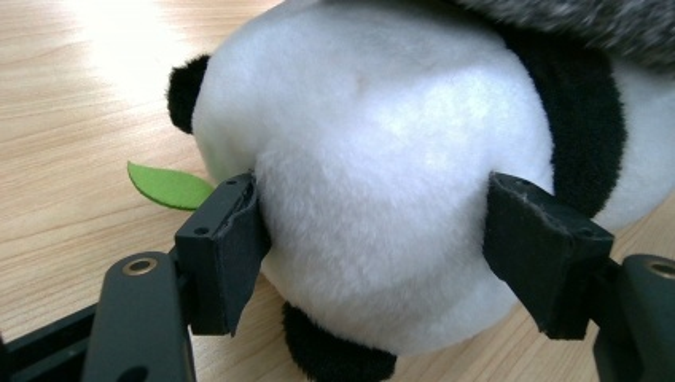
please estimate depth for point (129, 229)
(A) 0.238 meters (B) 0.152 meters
(B)
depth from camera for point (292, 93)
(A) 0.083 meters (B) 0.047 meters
(A)
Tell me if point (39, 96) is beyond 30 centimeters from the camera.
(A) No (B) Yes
(A)
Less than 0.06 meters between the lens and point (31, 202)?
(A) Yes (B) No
(B)
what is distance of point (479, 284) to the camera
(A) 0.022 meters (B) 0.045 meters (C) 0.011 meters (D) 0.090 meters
(D)
